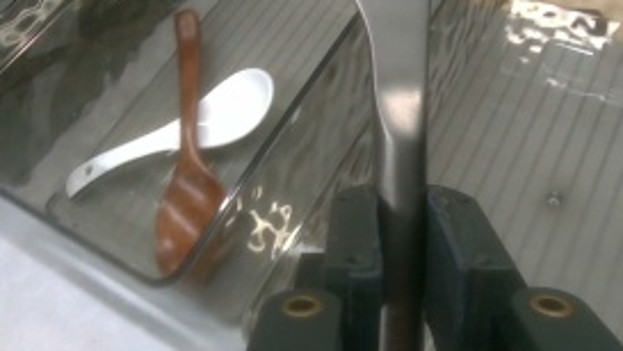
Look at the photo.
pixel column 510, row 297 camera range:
0.067 meters
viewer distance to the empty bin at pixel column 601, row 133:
0.249 meters
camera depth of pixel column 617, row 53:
0.270 meters
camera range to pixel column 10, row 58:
0.281 meters
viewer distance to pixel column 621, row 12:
0.270 meters
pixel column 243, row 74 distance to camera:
0.291 meters
